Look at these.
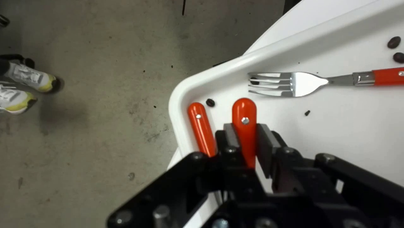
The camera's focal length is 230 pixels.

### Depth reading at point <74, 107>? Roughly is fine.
1.10 meters

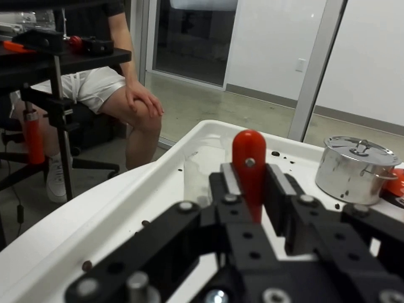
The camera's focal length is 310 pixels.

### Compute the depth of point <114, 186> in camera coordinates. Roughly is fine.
0.40 meters

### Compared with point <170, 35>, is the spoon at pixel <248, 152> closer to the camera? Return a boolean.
True

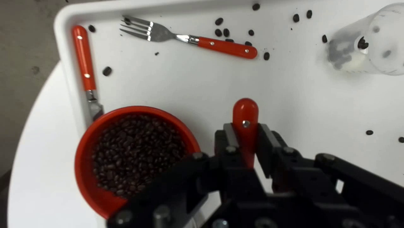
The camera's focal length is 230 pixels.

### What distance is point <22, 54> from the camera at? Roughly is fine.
0.95 meters

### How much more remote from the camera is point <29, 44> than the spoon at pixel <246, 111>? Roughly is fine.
0.78 meters

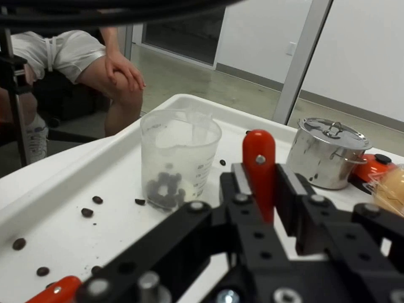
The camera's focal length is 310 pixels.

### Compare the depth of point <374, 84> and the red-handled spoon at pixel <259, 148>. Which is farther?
Point <374, 84>

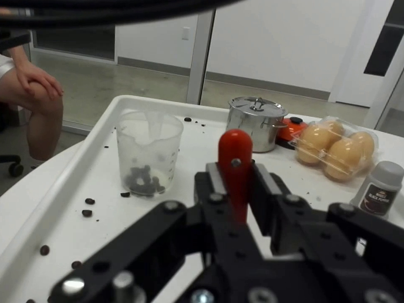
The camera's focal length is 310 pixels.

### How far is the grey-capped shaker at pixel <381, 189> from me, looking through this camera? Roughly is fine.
0.39 meters

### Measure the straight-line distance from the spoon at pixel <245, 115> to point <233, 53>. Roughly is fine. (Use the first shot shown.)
0.82 meters

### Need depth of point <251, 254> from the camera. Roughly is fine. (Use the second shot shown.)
0.09 meters

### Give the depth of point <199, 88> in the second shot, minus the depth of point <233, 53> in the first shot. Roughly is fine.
2.25 meters

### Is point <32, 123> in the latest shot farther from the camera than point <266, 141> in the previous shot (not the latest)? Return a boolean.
True

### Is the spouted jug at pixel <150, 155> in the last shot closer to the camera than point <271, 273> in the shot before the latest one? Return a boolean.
False

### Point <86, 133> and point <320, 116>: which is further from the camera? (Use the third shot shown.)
Point <320, 116>

